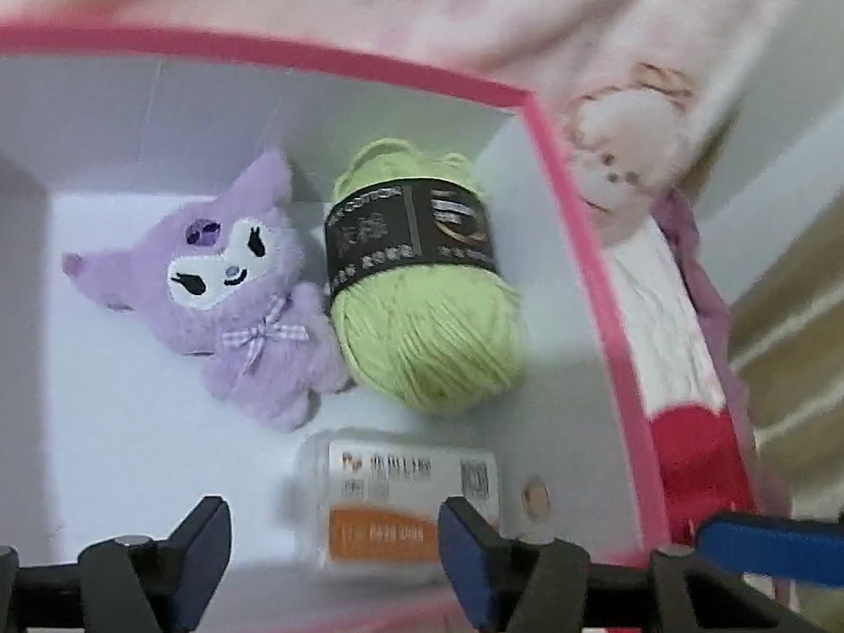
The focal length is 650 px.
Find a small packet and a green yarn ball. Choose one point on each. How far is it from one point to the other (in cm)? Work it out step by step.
Small packet: at (395, 509), depth ≈ 25.3 cm
Green yarn ball: at (425, 301), depth ≈ 25.0 cm
Gap in the image plane ≈ 8.3 cm
Depth gap = 25.3 - 25.0 = 0.3 cm
Distance = √(gap in the image plane² + depth gap²) = √(8.3² + 0.3²) = 8.3 cm
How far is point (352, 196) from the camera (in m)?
0.273
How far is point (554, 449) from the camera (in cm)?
25.8
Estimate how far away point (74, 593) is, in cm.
8.9
